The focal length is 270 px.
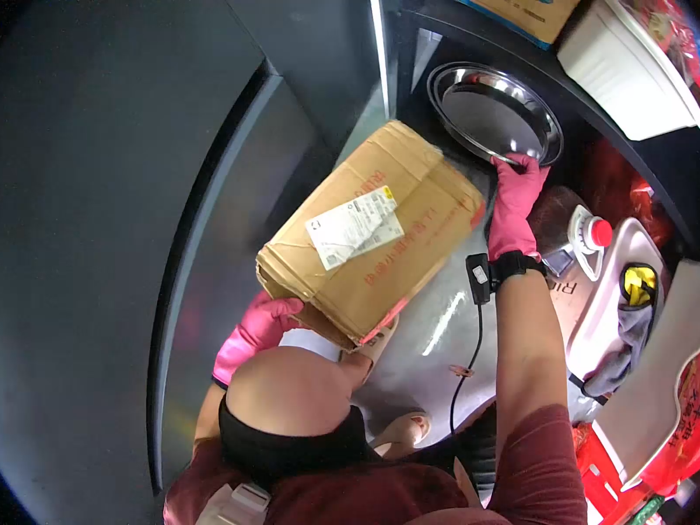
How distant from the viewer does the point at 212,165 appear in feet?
0.788

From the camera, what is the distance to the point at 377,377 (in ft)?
2.078

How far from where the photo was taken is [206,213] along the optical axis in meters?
0.245

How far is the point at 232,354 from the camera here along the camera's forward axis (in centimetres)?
35.1

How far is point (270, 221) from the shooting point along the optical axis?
0.378 meters

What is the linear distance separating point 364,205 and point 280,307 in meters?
0.188

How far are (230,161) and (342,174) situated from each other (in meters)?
0.171

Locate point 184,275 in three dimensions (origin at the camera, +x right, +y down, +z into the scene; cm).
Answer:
(-18.0, 1.5, 25.3)

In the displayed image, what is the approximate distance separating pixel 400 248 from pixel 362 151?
15.1 centimetres

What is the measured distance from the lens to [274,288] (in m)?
0.390

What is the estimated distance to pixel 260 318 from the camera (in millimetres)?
355

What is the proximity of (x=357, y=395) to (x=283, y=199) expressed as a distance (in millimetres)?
527

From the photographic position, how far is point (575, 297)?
344mm

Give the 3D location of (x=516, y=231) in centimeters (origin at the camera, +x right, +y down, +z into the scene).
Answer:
(22.7, -4.1, 31.4)

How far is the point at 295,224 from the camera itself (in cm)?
37.7

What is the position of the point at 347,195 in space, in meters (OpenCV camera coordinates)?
(-0.004, -0.095, 0.372)
